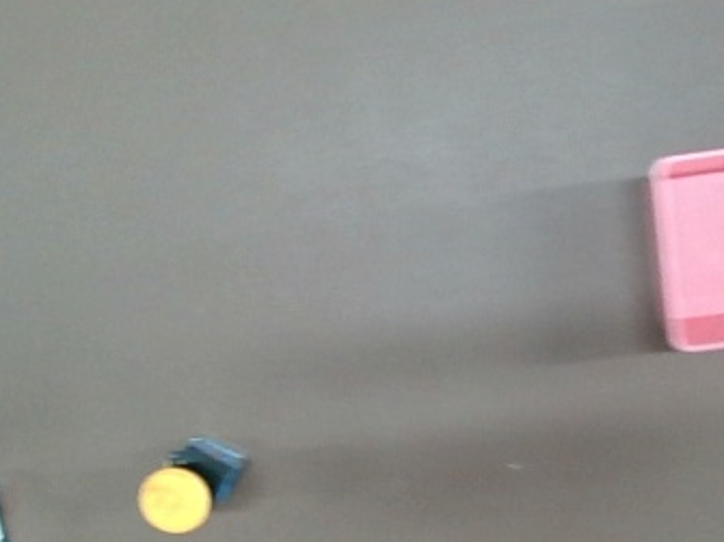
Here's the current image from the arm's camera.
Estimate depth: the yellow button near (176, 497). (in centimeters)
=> 47.2 cm
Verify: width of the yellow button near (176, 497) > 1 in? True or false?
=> True
